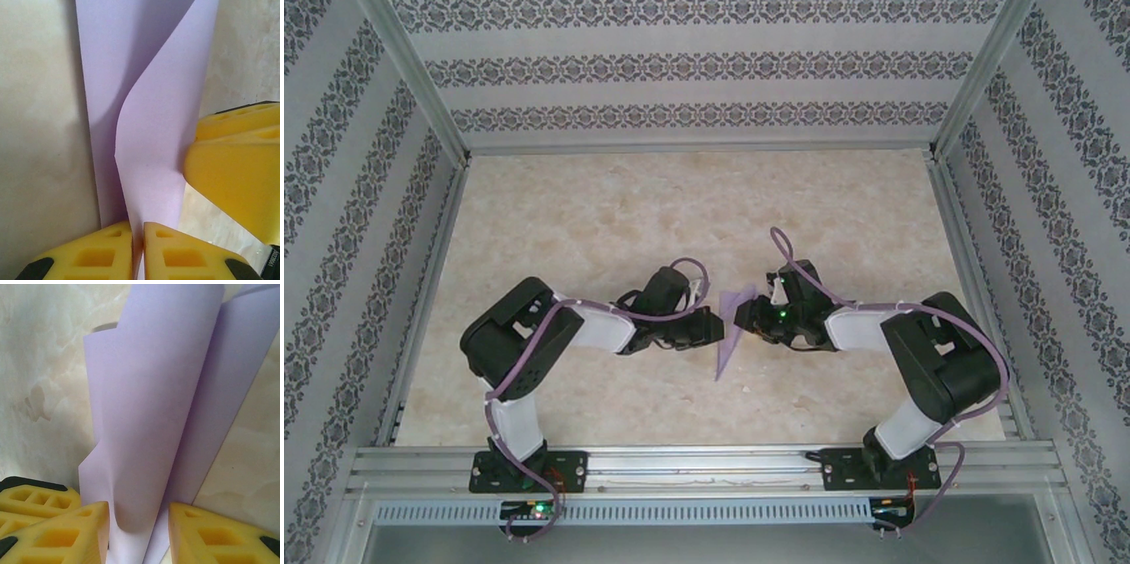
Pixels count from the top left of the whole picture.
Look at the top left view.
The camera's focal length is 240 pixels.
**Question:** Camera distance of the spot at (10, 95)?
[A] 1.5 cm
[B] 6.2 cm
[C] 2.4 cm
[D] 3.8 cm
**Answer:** [B]

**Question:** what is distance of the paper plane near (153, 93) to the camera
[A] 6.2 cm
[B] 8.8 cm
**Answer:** [B]

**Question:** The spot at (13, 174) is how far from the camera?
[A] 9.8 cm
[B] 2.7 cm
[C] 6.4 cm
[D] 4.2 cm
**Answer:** [C]

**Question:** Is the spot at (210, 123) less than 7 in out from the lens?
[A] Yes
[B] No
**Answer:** [A]

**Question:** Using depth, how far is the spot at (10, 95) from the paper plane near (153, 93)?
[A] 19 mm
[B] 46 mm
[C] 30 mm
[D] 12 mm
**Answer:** [B]

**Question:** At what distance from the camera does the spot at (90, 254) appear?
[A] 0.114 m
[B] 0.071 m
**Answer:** [B]

